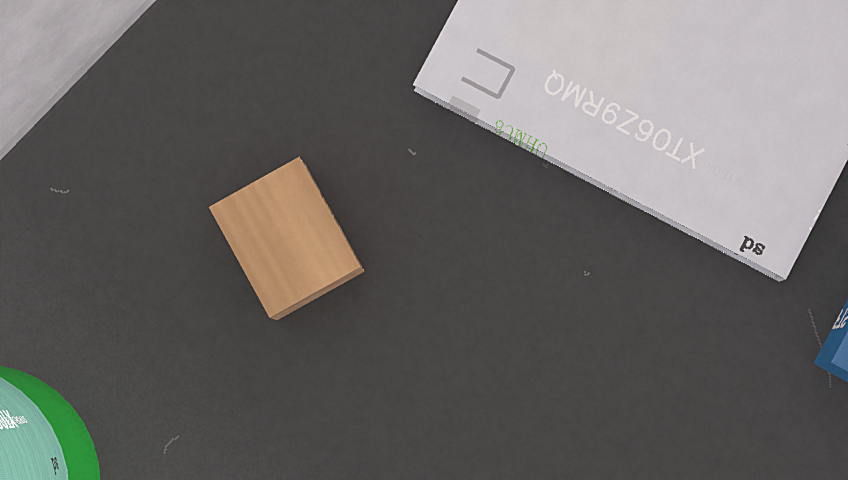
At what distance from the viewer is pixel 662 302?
0.501 m

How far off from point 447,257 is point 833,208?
0.121 metres

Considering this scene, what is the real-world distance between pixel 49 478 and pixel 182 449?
66 millimetres

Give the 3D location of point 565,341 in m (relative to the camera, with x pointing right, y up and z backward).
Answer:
(0.044, -0.031, -0.501)

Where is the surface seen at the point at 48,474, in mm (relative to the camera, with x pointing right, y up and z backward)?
(-102, -64, -441)

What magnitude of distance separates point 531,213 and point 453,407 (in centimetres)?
6.5

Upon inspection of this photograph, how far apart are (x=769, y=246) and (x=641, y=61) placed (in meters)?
0.069

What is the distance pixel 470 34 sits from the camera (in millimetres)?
499

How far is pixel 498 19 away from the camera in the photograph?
499 millimetres

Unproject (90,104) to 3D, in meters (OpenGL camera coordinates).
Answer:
(-0.105, 0.043, -0.511)

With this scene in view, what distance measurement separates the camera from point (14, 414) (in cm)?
43.5

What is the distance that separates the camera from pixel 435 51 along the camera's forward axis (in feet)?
1.635

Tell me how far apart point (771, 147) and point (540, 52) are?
7.6cm

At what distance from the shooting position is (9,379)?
470mm

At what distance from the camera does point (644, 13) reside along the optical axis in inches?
19.60

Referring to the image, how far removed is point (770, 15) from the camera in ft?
1.630

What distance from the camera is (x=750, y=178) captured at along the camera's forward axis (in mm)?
492

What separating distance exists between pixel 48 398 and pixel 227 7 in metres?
0.134
